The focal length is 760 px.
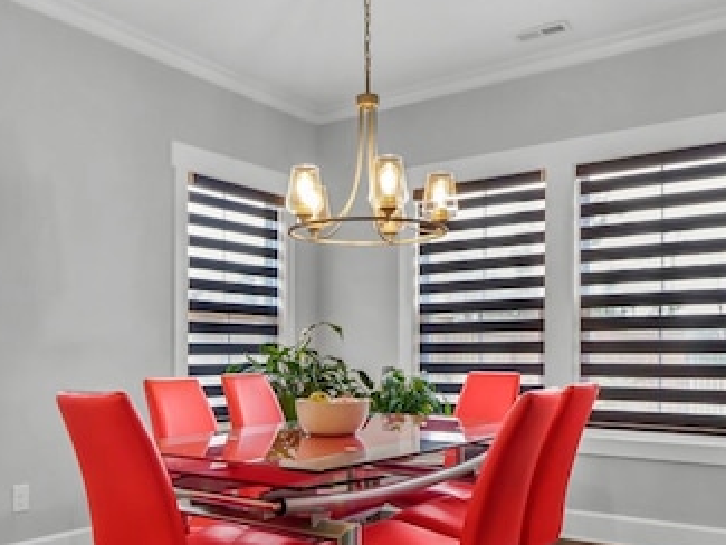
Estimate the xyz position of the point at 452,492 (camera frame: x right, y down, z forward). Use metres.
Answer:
(0.37, 0.92, 3.12)

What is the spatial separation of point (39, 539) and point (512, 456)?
102 inches

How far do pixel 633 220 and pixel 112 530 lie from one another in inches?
131

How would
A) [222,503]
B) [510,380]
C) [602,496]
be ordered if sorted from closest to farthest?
[222,503] < [510,380] < [602,496]

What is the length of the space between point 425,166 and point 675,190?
1.56m

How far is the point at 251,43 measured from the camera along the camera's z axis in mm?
4418

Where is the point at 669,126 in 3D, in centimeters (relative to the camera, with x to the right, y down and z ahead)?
(161, -75, 422)

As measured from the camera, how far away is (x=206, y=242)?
458cm

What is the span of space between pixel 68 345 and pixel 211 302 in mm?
1018

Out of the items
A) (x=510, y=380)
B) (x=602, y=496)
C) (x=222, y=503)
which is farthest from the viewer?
(x=602, y=496)

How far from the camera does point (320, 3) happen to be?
3940 millimetres

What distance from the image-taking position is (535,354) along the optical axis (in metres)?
4.54

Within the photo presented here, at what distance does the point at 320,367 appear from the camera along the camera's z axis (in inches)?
109

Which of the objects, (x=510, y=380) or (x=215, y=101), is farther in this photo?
(x=215, y=101)

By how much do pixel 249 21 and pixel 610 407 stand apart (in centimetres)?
285

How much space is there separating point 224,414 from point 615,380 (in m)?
2.26

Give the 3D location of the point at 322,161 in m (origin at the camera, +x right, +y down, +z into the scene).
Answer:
(-0.30, -0.78, 5.56)

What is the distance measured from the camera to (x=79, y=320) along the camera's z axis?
3.80 meters

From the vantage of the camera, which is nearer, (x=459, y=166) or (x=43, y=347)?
(x=43, y=347)

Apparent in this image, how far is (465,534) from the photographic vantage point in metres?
1.99

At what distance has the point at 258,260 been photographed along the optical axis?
196 inches

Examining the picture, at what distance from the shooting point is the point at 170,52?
4.42 m

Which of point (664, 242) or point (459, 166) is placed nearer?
point (664, 242)
